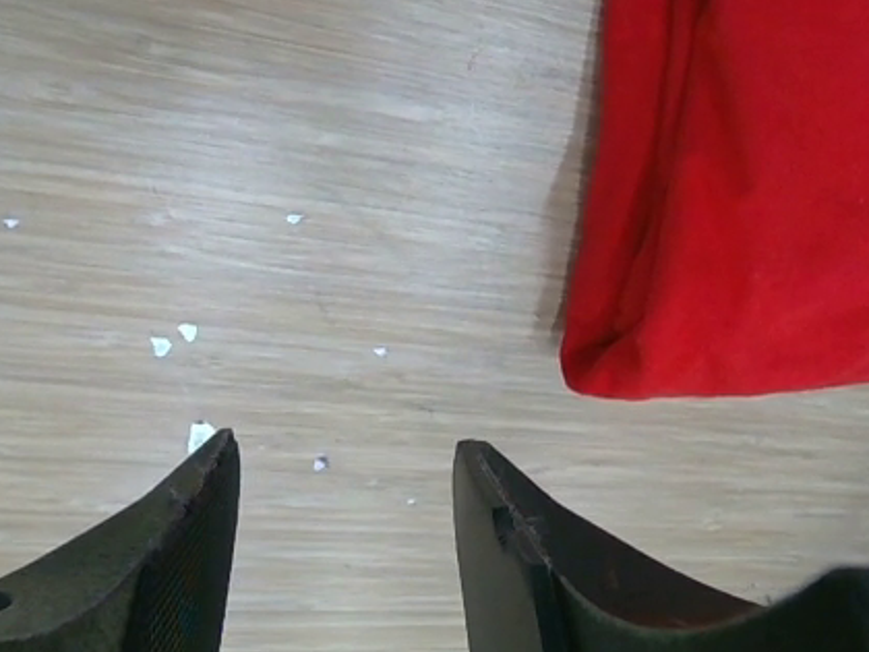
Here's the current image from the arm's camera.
- the cloth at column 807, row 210 horizontal offset from tool tip: Right by 13.4 centimetres.
- the cloth forward separation from the fingertips along the gripper's pointing direction: 10.2 centimetres.
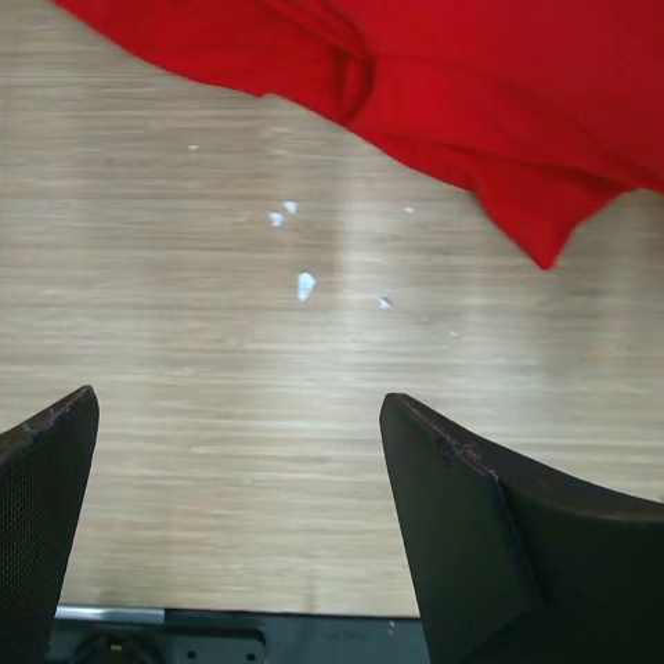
- the cloth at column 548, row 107 horizontal offset from tool tip: Right by 15.0 centimetres.
- the cloth forward separation from the fingertips along the gripper's pointing direction: 17.4 centimetres.
